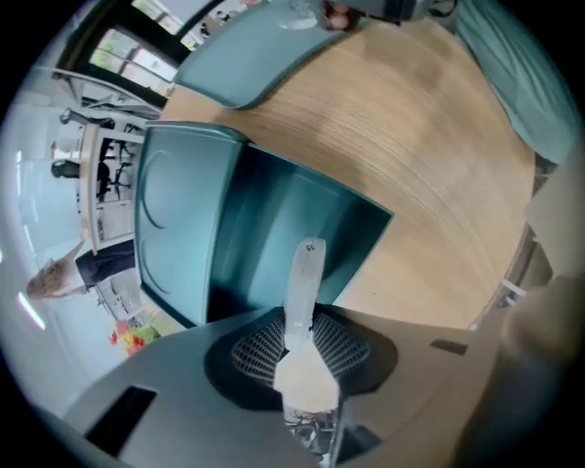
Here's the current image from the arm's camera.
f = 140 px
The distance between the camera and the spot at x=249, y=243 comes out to 18 centimeters.
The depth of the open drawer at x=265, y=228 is 17 centimeters.
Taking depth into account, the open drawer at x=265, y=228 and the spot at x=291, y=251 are 4 centimeters apart.
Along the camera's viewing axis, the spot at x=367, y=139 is 14 centimeters out.
